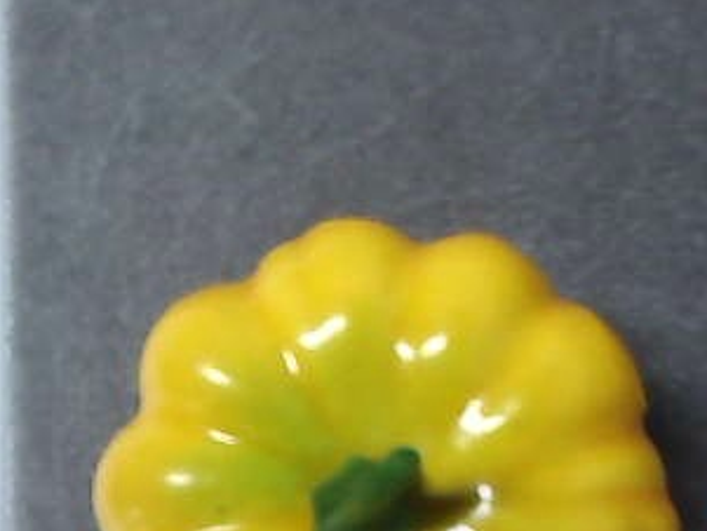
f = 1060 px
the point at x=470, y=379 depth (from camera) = 13.2 centimeters
